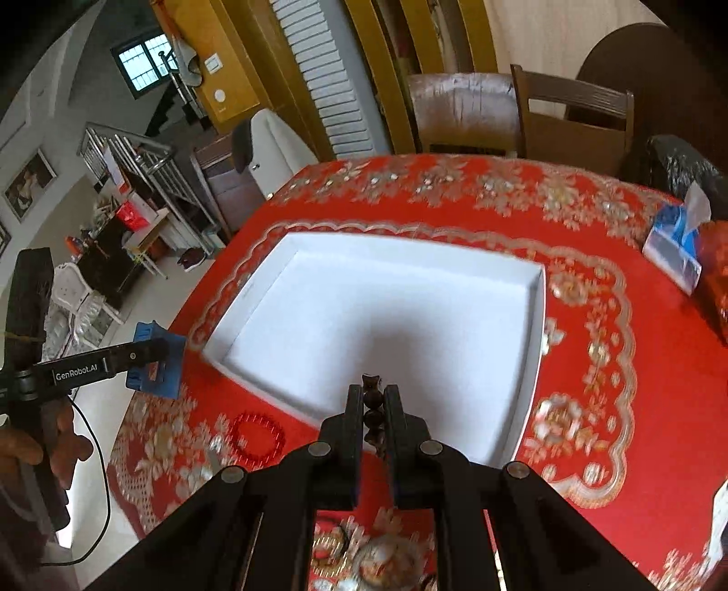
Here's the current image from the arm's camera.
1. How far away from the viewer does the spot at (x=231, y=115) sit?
869 mm.
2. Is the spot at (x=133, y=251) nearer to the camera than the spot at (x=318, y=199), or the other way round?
That would be the spot at (x=318, y=199).
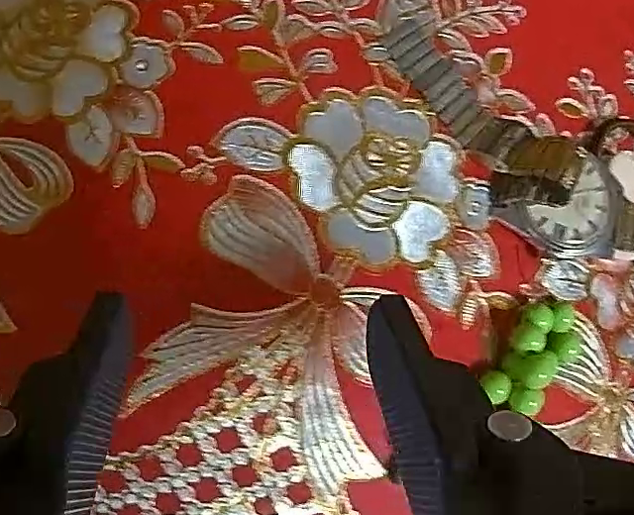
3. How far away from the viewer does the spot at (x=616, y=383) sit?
180 mm.
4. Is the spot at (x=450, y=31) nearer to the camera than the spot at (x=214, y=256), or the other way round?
That would be the spot at (x=214, y=256).
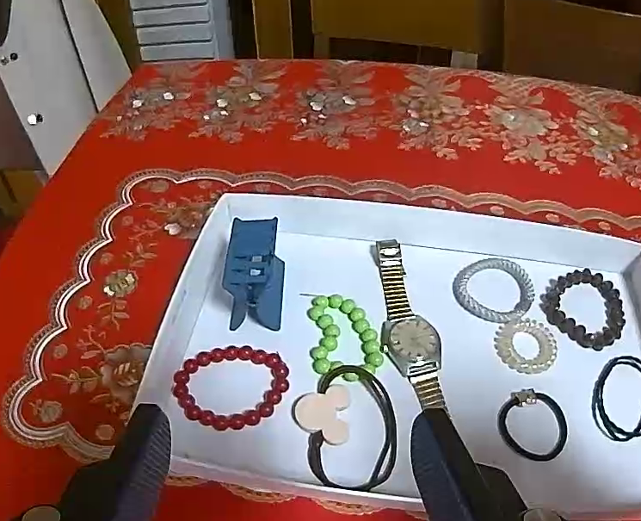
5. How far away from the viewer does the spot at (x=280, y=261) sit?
381 mm.
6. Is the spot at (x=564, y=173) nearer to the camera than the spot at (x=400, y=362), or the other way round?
That would be the spot at (x=400, y=362).
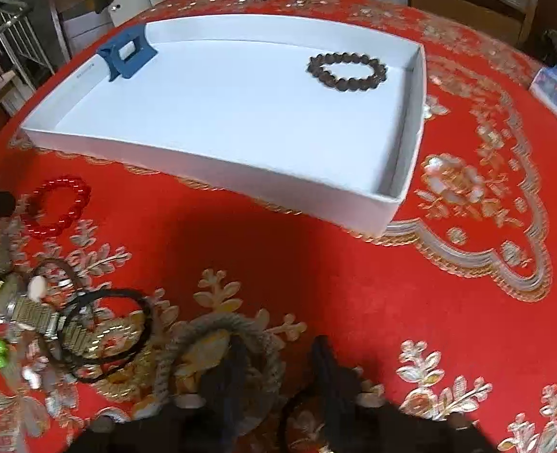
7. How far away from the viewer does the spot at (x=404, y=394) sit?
108 mm.
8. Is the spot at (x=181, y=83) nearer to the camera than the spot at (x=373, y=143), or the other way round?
That would be the spot at (x=373, y=143).
